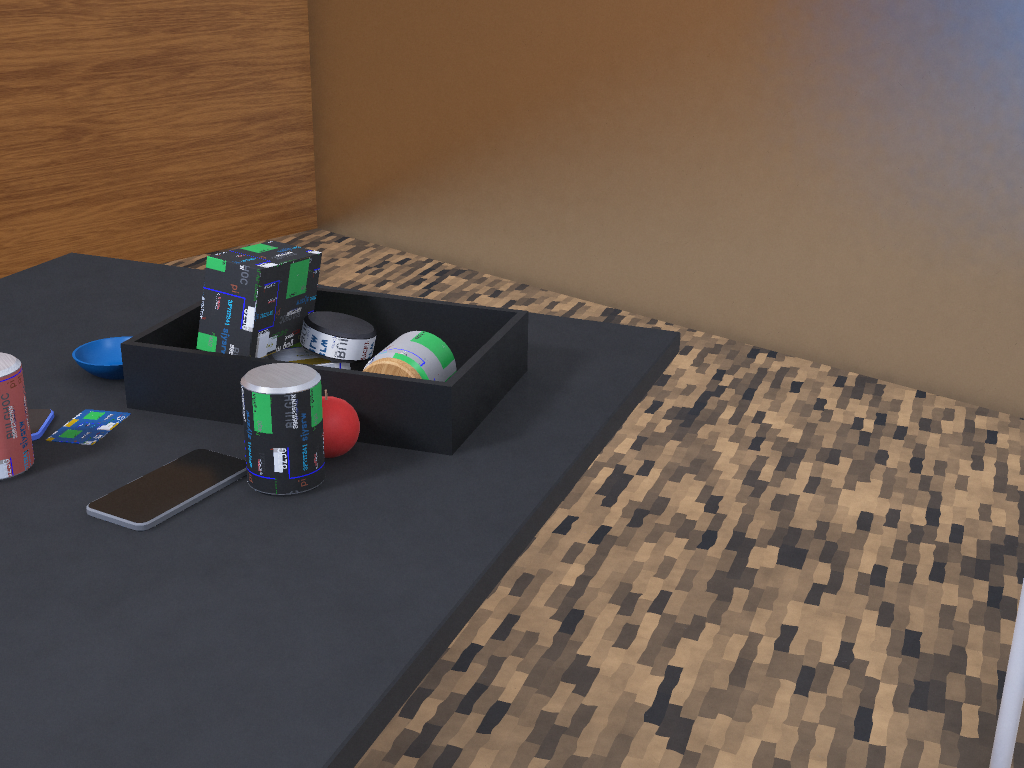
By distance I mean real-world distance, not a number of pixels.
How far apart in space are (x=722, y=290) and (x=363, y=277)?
1.286 metres

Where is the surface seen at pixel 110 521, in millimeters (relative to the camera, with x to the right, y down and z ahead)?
(-360, 123, 1132)

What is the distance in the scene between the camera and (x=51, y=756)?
828 mm

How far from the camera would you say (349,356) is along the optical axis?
142.9 cm

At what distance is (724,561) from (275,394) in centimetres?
156.0

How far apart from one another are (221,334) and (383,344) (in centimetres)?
24.3

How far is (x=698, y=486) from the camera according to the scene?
2846 millimetres

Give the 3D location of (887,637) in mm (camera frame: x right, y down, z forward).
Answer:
(677, 457, 2274)

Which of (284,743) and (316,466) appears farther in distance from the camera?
(316,466)

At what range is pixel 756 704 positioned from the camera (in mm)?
2080

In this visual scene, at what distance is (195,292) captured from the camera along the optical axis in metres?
1.786

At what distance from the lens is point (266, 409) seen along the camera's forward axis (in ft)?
3.779

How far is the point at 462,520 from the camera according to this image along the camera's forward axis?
3.764 feet

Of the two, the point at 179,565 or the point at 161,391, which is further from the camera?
the point at 161,391

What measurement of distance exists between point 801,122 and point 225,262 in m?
2.446

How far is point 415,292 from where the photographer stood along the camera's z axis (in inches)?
165.28

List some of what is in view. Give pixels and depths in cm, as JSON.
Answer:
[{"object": "card", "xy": [88, 427], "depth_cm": 133.2}]

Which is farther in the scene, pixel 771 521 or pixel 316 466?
pixel 771 521
